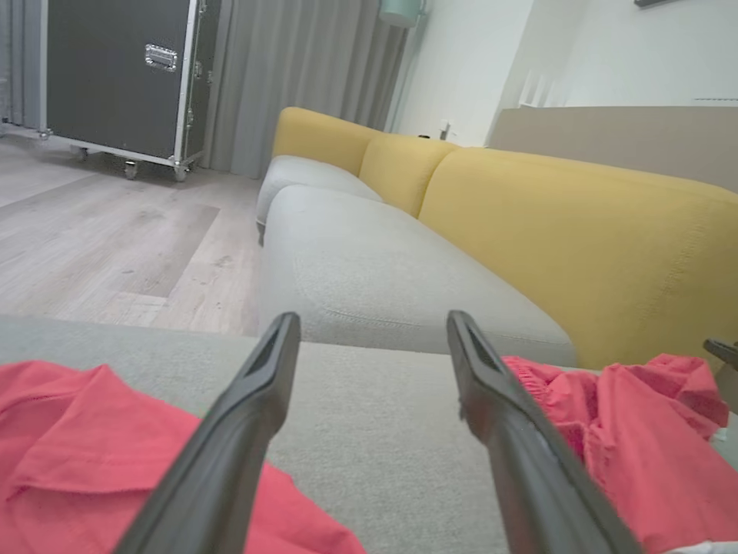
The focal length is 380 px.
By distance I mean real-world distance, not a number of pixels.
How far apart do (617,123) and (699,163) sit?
31.6cm

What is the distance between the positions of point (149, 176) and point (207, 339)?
8.202ft

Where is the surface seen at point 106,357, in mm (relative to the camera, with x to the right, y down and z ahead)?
(-190, 58, 267)

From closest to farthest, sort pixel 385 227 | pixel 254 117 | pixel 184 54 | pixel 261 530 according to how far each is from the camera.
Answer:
pixel 261 530 < pixel 385 227 < pixel 184 54 < pixel 254 117

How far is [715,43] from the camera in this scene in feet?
3.71

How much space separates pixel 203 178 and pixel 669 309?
9.254ft

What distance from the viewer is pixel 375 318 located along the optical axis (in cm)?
56.4

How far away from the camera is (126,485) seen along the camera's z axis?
137mm

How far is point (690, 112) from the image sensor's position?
3.069ft

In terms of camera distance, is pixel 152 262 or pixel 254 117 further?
pixel 254 117

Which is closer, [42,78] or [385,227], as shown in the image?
[385,227]

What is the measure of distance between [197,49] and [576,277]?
2360 millimetres

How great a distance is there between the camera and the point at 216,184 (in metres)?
2.68

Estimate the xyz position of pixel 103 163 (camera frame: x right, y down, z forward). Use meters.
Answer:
(-1.677, -0.717, 2.377)

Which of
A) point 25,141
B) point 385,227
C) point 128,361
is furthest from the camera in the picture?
point 25,141

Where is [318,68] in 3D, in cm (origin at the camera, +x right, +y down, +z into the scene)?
(-41.4, -170.9, 315.5)

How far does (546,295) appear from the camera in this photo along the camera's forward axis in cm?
85.3

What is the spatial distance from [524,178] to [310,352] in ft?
2.98

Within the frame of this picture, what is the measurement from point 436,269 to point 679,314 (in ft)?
1.43

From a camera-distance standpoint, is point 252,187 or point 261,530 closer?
point 261,530

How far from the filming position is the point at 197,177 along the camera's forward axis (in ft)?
8.97

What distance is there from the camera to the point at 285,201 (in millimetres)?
1198

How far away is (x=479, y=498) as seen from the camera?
8.75 inches
